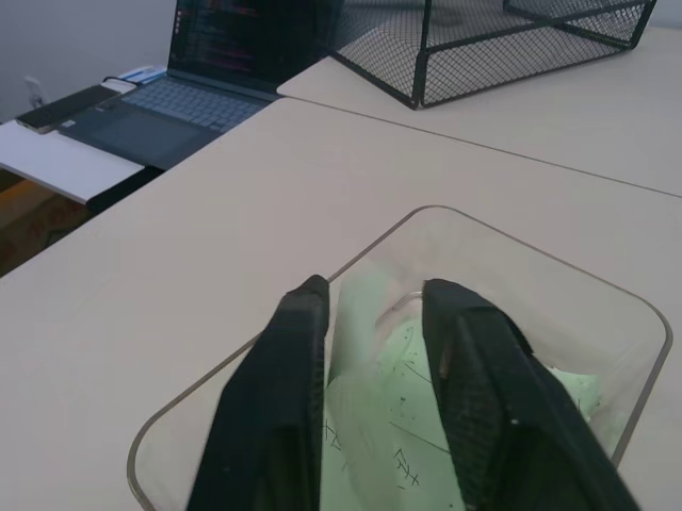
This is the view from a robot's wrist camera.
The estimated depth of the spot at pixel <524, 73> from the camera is 44 cm.
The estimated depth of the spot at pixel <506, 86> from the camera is 43 cm.
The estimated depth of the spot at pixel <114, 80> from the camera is 81 cm.
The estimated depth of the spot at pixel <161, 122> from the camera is 69 cm.
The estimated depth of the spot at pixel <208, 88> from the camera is 78 cm.
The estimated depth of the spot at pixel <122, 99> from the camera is 75 cm.
